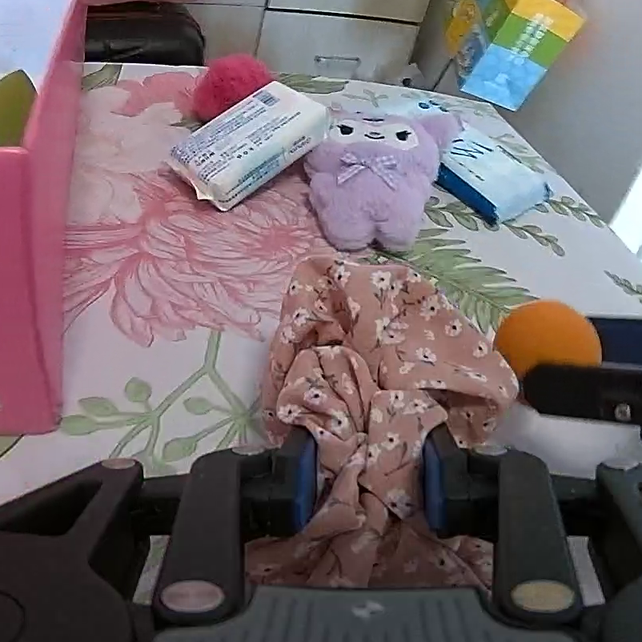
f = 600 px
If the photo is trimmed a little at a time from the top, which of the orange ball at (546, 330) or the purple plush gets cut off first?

The purple plush

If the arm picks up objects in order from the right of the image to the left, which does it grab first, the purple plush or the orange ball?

The orange ball

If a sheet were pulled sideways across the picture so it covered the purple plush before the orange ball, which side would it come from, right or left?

Left

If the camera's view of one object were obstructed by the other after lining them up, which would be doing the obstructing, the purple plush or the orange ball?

The orange ball

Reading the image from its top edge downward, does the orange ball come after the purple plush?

Yes

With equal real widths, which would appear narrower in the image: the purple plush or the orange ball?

The purple plush

